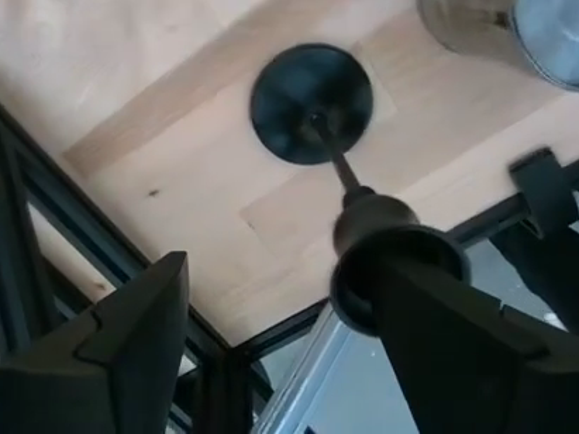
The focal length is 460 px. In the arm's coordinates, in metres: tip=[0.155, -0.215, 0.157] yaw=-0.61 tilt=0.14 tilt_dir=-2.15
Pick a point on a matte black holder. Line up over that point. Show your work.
Matte black holder: at (310, 99)
Where the gripper would land: (249, 82)
Gap right in the picture ≈ 0.034 m
Gap up in the picture ≈ -0.009 m
Picture right, in the arm's axes = (cos(yaw), sin(yaw)) = (cos(-0.61), sin(-0.61)) = (0.820, -0.573)
Picture up, in the arm's axes = (-sin(yaw), cos(yaw)) = (0.573, 0.820)
Move = gap right × picture right + gap up × picture up = 0.034 × (0.820, -0.573) + (-0.009) × (0.573, 0.820) = (0.023, -0.027) m
New position = tip + move = (0.155, -0.215) + (0.023, -0.027) = (0.178, -0.242) m
Length of the move = √(0.023² + (-0.027)²) = 0.035 m
Lined up already (within 0.02 m)? 0.035 ≥ 0.02, so no
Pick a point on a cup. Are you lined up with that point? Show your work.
Cup: at (376, 240)
Where the gripper would land: (249, 82)
Gap right in the picture ≈ 0.022 m
Gap up in the picture ≈ 0.010 m, ignoring height (the point only appears below the landing spot because of the viewpoint)
Picture right, in the arm's axes = (cos(yaw), sin(yaw)) = (cos(-0.61), sin(-0.61)) = (0.820, -0.573)
Picture up, in the arm's axes = (-sin(yaw), cos(yaw)) = (0.573, 0.820)
Move = gap right × picture right + gap up × picture up = 0.022 × (0.820, -0.573) + 0.010 × (0.573, 0.820) = (0.024, -0.004) m
New position = tip + move = (0.155, -0.215) + (0.024, -0.004) = (0.179, -0.219) m
Length of the move = √(0.024² + (-0.004)²) = 0.024 m
Lined up (within 0.02 m)? 0.024 ≥ 0.02, so no
